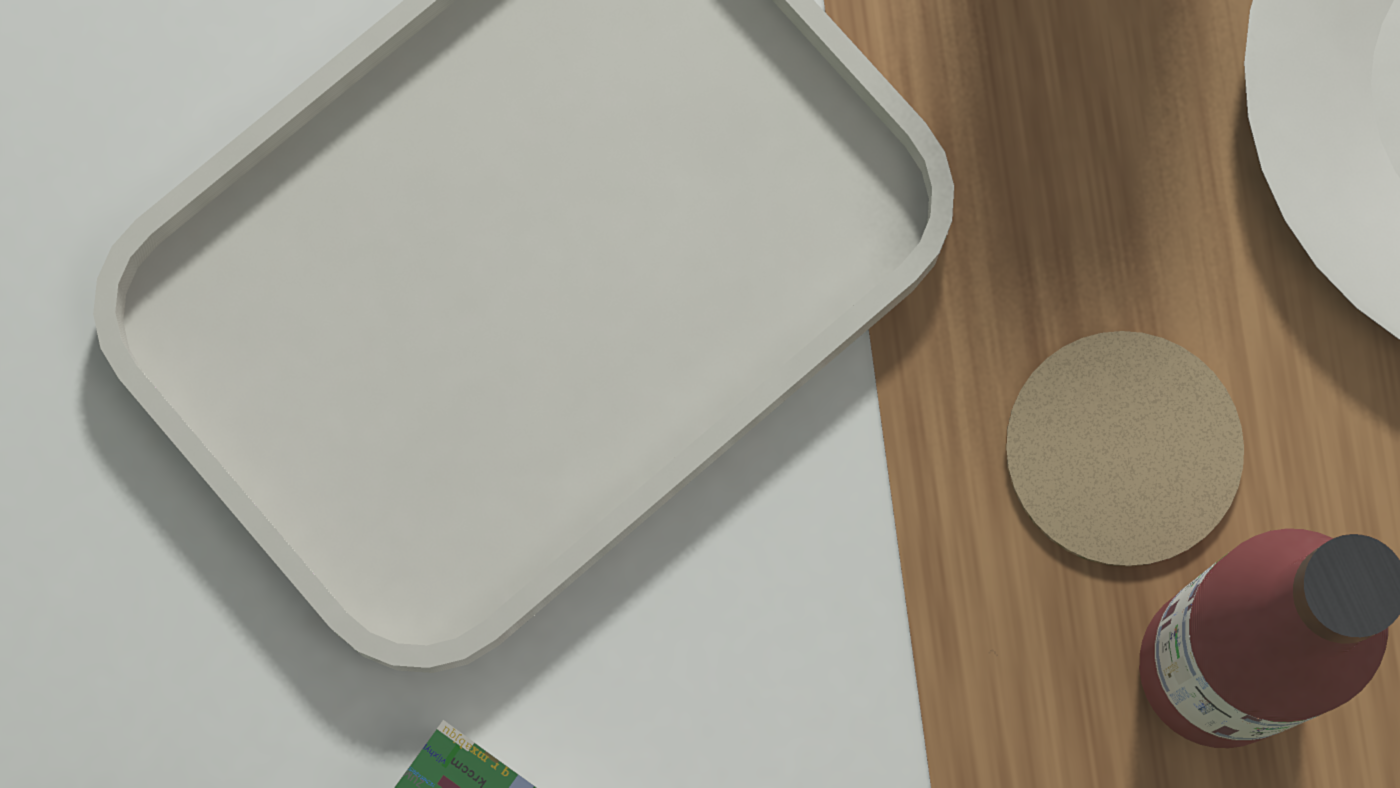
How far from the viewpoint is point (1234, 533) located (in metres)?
1.135

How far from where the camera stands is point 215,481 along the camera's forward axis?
1.118 metres

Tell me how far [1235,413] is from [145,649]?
0.405 metres

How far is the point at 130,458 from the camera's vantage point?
1140 millimetres

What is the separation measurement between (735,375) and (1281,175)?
21.3cm

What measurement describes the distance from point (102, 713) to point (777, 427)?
265mm

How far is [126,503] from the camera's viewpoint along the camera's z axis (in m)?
1.137

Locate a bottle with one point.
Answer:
[1271, 636]

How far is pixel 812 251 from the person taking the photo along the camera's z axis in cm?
115.1

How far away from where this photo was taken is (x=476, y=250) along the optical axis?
3.775 ft

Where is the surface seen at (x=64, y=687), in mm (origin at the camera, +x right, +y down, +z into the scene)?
(-229, 106, 1125)

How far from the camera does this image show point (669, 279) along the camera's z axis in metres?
1.149

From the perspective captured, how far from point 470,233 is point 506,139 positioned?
0.038 meters

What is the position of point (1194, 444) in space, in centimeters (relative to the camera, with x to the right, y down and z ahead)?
(18.0, 1.8, 113.7)

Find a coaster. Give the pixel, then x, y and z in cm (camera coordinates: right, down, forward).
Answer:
[1124,449], at (15.5, 2.0, 113.6)

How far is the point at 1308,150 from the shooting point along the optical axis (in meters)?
1.147
